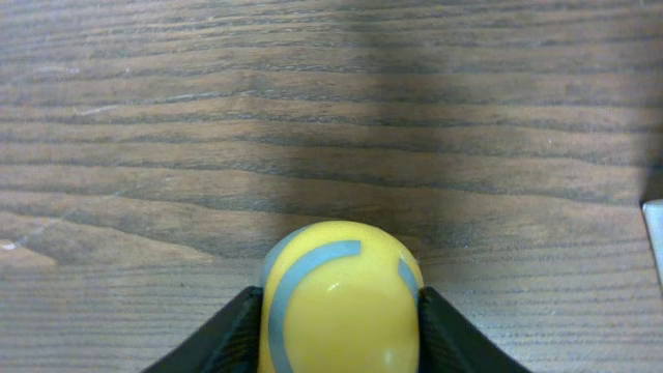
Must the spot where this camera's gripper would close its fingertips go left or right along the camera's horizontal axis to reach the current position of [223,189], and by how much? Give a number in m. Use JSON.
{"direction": "left", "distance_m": 0.047}

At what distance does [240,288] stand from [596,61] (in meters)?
0.171

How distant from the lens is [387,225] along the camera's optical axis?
13.6cm

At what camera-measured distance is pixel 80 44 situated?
16.3cm

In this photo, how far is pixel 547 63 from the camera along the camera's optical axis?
0.135 metres

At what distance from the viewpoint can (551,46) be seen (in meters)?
0.135

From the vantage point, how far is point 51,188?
0.156 m

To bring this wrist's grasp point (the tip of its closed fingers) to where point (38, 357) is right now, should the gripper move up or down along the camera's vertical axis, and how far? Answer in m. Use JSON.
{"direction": "down", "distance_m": 0.042}

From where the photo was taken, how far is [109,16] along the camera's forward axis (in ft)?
0.534

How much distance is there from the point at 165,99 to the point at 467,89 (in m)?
0.134

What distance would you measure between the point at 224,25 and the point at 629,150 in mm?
177

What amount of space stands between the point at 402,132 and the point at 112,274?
0.141 metres

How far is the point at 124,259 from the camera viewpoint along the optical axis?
14.8 centimetres

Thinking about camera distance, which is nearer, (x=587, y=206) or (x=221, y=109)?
(x=587, y=206)

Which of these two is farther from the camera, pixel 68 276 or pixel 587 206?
pixel 68 276

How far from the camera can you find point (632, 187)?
0.126 m

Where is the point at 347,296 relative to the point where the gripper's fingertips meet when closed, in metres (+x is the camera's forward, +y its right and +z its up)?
(-0.016, 0.004, 0.008)

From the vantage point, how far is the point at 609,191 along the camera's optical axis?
0.416ft

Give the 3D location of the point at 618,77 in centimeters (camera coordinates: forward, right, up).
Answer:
(13.1, 11.2, 4.4)

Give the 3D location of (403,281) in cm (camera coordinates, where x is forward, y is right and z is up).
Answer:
(8.4, 1.7, -2.3)

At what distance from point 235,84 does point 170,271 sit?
87 millimetres

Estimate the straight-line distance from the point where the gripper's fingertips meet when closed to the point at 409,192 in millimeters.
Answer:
60

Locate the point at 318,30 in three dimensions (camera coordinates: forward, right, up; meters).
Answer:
(0.148, -0.007, 0.070)

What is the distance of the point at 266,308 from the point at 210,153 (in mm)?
86
